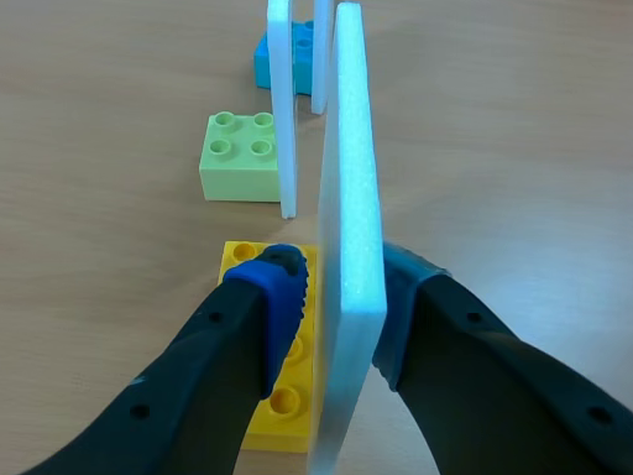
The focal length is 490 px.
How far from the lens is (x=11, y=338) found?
0.16m

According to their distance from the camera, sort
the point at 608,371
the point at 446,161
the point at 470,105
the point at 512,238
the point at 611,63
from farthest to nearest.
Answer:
the point at 611,63 → the point at 470,105 → the point at 446,161 → the point at 512,238 → the point at 608,371

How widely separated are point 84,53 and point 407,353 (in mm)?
235

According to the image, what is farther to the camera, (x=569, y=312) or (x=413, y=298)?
(x=569, y=312)

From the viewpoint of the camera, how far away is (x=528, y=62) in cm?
26.7

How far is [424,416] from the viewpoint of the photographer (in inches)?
3.87

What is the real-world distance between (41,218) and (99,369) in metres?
0.07

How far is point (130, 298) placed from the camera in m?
0.17

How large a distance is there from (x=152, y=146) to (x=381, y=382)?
141 mm

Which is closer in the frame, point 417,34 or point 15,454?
point 15,454

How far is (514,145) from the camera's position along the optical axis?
230 mm

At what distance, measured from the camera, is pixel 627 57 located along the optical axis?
0.907 ft

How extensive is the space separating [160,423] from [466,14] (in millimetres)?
297

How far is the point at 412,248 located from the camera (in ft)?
0.63

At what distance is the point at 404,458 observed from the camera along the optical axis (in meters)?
0.15

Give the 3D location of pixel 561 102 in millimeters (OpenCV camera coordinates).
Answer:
(123, -68, 250)

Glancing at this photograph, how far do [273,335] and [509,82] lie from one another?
21.2 cm

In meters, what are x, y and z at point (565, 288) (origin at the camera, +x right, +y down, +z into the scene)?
(0.094, 0.019, 0.187)

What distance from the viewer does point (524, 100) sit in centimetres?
24.9

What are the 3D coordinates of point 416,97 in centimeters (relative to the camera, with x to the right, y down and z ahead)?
(4.9, -7.0, 24.4)

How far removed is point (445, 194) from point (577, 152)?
7.3cm

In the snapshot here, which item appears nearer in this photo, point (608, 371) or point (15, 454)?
point (15, 454)

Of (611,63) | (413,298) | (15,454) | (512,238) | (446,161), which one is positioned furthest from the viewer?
(611,63)
